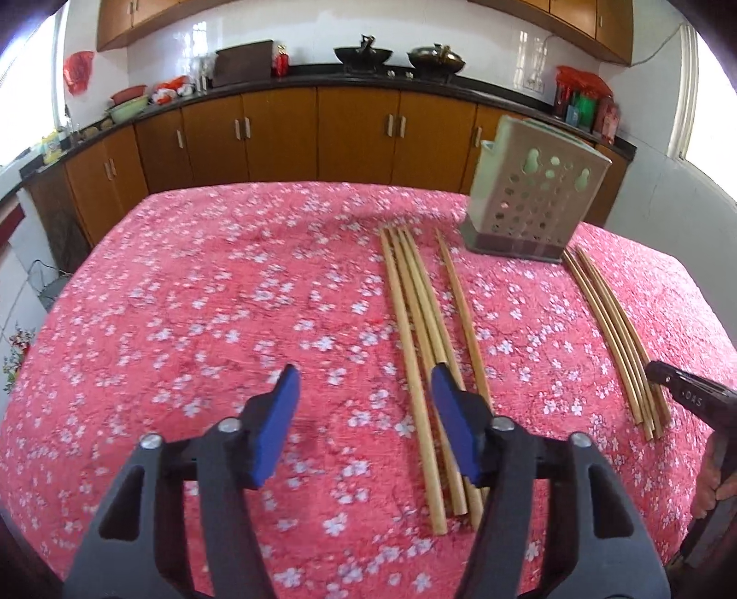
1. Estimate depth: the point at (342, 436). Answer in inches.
5.6
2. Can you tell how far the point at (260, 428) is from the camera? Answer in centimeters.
7.4
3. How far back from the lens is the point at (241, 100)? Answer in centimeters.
101.1
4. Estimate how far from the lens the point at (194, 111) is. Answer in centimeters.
101.4
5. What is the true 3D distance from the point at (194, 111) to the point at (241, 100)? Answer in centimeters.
28.4
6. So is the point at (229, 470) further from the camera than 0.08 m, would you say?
no
